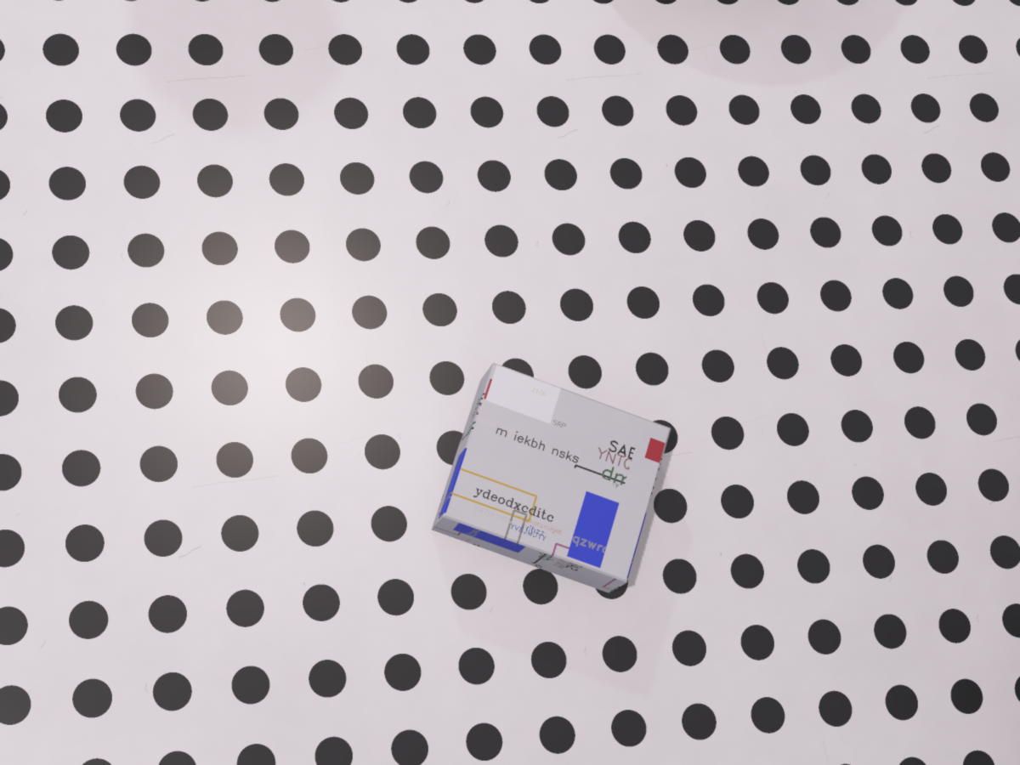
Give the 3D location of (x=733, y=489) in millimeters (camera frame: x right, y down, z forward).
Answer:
(101, 48, 823)

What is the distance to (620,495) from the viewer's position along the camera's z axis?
779 millimetres

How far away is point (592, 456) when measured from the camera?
0.781 m

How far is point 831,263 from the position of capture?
0.866 meters

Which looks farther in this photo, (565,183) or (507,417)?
(565,183)

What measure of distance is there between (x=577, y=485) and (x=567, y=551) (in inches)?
1.14

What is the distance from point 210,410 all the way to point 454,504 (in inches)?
4.45

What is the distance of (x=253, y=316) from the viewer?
796 mm

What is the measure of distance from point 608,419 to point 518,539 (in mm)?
67

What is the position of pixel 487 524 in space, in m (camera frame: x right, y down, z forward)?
(-0.009, 0.059, 0.763)

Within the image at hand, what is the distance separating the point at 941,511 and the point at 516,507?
0.690 feet

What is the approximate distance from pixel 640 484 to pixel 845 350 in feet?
0.450

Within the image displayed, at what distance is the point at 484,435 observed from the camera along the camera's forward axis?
0.773 m

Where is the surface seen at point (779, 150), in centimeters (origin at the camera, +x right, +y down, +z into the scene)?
(12.9, -11.1, 87.6)

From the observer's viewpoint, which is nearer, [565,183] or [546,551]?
[546,551]

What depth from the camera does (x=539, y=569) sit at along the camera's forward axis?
79.3 centimetres

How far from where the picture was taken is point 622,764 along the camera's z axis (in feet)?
2.549

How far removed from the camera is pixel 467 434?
78.0 centimetres

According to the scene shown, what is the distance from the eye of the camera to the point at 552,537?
0.768 metres

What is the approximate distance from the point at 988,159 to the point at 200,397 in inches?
15.95
